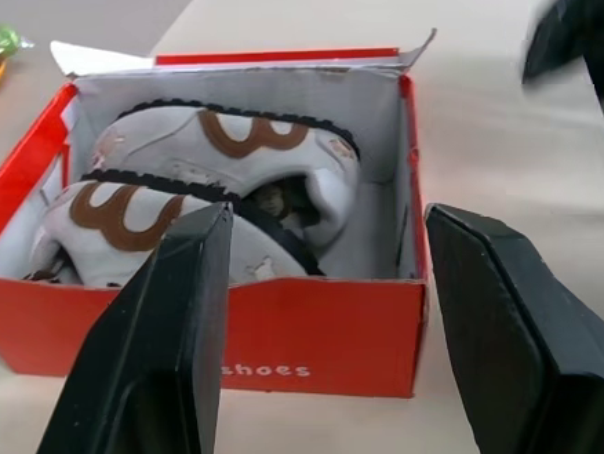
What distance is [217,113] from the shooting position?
0.298 m

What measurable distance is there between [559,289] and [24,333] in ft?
0.755

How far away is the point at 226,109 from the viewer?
1.014 ft

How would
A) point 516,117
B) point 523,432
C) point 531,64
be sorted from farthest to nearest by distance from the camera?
1. point 516,117
2. point 531,64
3. point 523,432

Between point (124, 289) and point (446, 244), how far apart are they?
0.175 ft

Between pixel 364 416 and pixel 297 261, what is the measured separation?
7.0 centimetres

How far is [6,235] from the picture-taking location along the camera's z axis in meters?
0.256

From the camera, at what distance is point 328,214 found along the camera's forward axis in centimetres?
28.6

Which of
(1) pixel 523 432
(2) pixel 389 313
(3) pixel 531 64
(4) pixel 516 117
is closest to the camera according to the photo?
(1) pixel 523 432

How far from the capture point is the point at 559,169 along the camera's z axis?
335 mm

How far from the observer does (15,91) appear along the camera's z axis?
0.479 metres

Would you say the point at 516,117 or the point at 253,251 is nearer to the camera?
the point at 253,251

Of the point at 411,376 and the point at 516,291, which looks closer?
the point at 516,291

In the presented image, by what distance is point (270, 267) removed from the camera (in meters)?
0.234

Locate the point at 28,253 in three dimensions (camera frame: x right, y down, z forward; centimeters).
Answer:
(-13.7, 1.3, 26.8)

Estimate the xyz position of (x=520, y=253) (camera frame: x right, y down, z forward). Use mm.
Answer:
(30, 4, 76)

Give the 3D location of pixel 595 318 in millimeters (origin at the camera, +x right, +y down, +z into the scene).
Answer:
(36, 11, 68)

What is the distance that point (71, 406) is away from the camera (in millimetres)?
61

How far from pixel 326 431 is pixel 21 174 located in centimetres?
19.0

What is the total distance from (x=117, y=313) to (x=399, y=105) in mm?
258

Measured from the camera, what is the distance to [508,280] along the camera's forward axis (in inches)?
2.84

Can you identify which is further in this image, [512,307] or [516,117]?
[516,117]

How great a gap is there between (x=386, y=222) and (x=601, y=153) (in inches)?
5.99
